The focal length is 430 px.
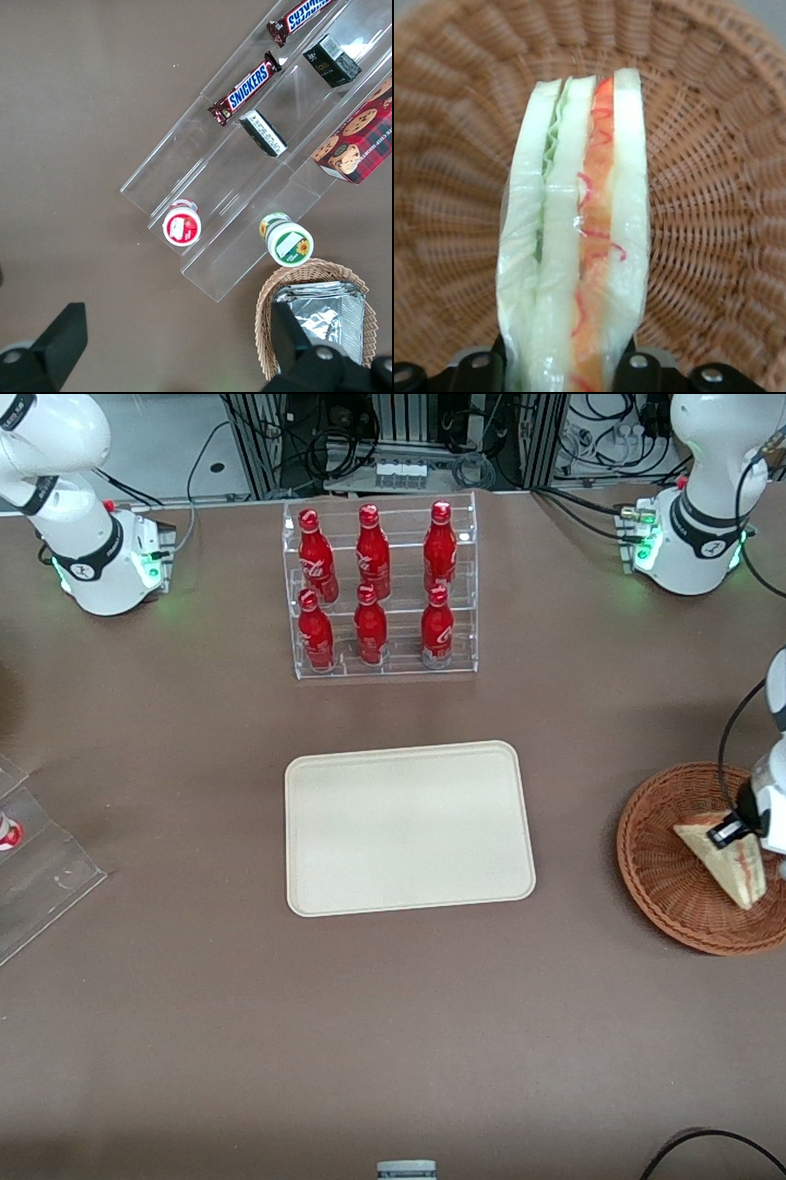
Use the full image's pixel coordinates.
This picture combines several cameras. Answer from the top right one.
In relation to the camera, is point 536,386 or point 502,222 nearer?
point 536,386

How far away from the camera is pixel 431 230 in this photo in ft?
0.910

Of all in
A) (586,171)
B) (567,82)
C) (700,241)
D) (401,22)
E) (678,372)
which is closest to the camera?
(678,372)

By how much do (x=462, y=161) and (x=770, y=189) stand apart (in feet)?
0.615

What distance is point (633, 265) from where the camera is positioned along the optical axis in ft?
0.438

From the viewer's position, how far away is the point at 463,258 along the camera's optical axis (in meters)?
0.279

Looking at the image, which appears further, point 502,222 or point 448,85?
point 448,85

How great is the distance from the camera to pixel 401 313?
0.270m

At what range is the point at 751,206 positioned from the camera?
26.1 cm

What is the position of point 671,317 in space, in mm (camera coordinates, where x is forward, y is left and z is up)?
(278, -53, -80)

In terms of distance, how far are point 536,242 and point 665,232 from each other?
0.474 feet

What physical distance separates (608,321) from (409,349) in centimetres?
19.0

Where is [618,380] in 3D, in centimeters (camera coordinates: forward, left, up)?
(11.0, -0.8, -4.7)

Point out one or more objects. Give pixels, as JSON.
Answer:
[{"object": "clear-wrapped wedge", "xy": [576, 252]}]

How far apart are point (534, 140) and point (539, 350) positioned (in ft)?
0.233

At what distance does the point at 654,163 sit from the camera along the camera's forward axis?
261 mm

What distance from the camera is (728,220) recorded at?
0.871 ft

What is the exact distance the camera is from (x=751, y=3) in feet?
0.847
